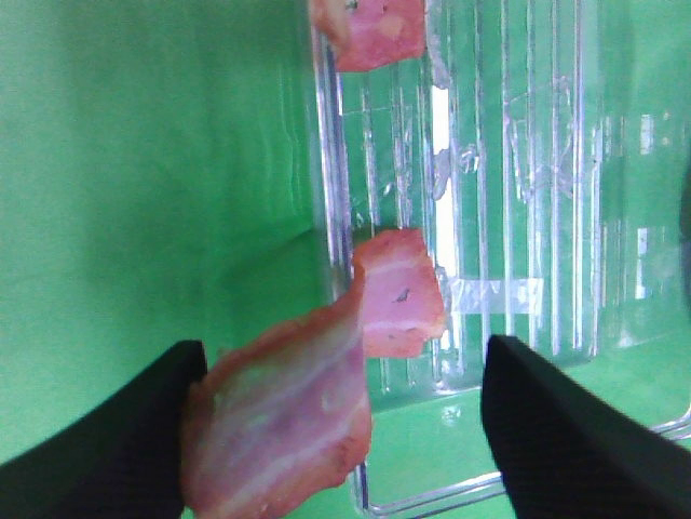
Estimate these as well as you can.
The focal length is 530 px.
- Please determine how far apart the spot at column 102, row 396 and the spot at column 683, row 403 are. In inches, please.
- I get 10.1 inches.
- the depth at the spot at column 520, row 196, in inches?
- I'd say 8.2 inches.
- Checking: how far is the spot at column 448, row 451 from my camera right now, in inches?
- 8.6 inches.
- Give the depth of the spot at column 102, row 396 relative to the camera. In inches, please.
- Roughly 6.9 inches from the viewpoint.
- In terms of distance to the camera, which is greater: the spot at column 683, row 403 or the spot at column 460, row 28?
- the spot at column 683, row 403
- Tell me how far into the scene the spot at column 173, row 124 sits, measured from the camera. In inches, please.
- Around 6.6 inches.
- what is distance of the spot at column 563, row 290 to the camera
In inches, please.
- The depth is 8.8 inches.
